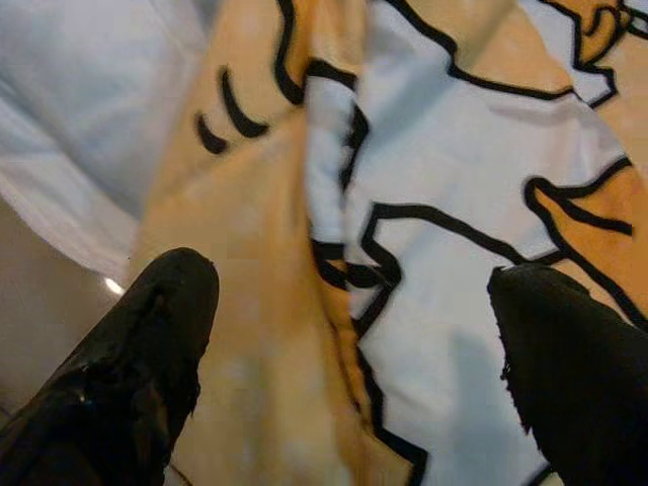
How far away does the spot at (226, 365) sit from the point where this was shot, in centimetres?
16.7 centimetres

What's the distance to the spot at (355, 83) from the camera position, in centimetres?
14.4 centimetres

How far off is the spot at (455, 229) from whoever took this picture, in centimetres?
15.9 centimetres

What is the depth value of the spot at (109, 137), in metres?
0.210 metres

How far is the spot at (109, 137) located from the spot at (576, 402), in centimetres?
22.2 centimetres

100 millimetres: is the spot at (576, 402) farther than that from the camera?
no

